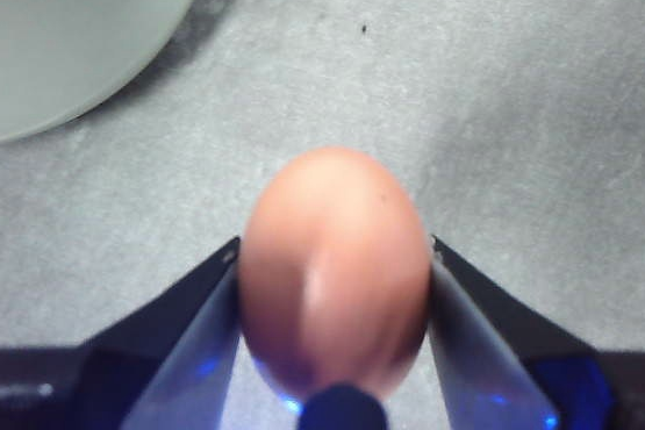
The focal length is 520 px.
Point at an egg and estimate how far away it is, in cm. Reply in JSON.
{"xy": [334, 260], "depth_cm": 10.7}
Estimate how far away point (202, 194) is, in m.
0.275
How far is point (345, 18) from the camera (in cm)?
28.8
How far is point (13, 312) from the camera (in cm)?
27.2
